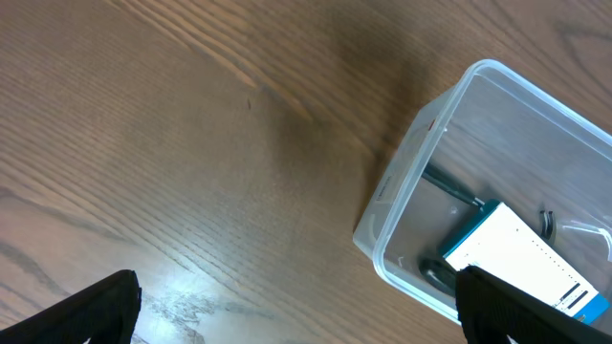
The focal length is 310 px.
Question: Compute the distance from the fingertips to the box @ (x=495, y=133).
Answer: Something like 33.2cm.

